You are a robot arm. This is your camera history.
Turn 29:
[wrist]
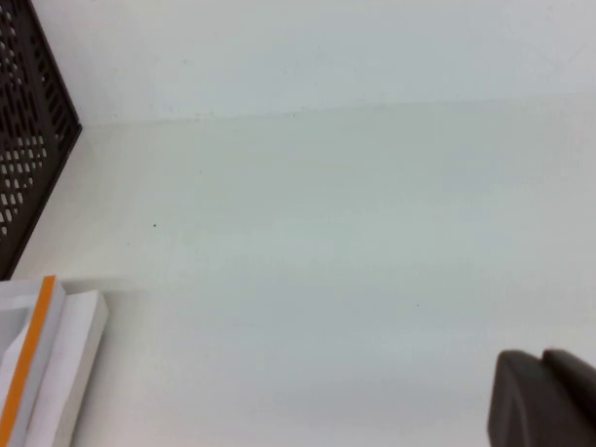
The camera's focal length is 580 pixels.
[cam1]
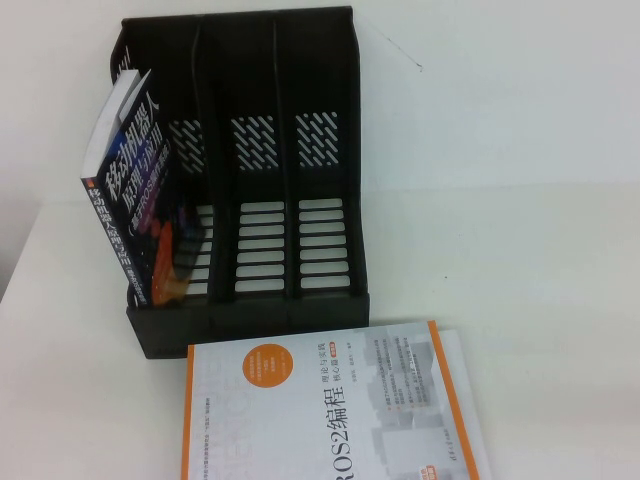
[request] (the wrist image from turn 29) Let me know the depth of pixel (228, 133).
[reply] 561 mm
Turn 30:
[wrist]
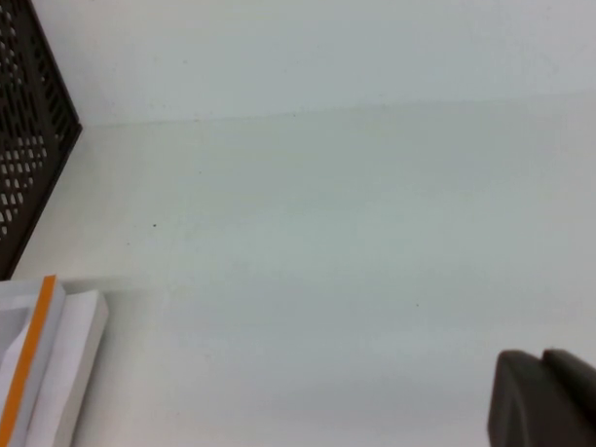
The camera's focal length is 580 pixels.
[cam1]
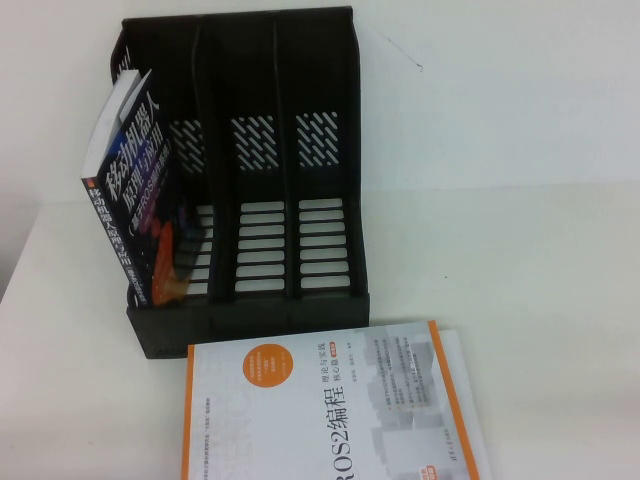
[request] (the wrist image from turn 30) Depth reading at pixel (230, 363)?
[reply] 371 mm
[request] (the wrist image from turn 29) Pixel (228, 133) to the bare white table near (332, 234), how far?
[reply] 173 mm
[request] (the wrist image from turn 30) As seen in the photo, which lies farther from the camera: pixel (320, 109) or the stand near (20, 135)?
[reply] pixel (320, 109)
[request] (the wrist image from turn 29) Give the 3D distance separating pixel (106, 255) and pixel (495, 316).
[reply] 285 mm
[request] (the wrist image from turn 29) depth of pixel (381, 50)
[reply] 537 mm
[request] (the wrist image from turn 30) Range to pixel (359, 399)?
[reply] 347 mm
